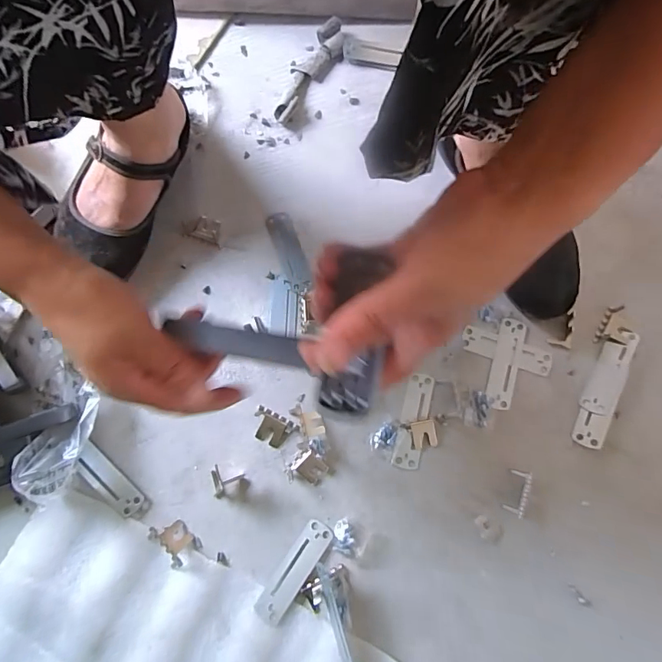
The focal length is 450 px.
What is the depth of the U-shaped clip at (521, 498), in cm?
42.9
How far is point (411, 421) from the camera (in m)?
0.449
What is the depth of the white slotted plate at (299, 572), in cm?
41.8
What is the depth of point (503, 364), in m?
0.459
